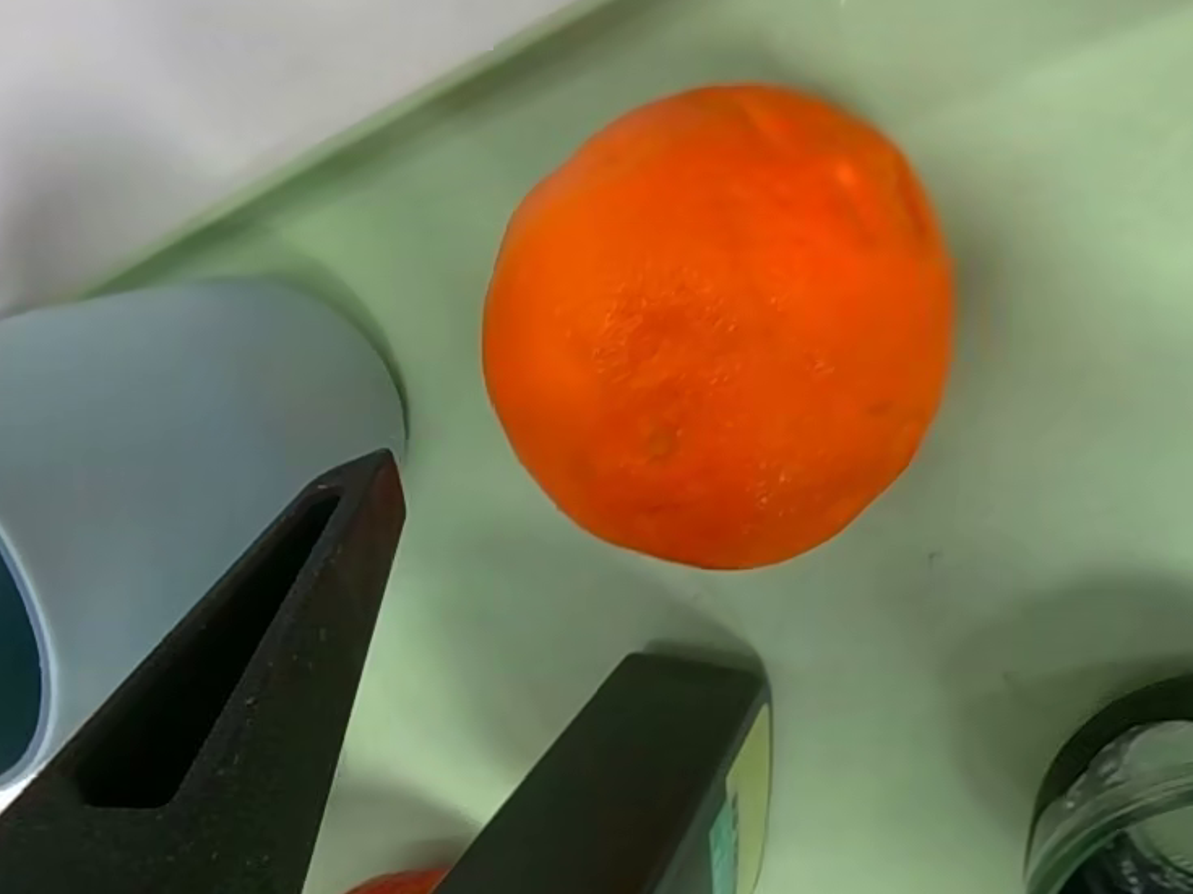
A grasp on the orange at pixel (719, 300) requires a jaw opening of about 6.8cm.
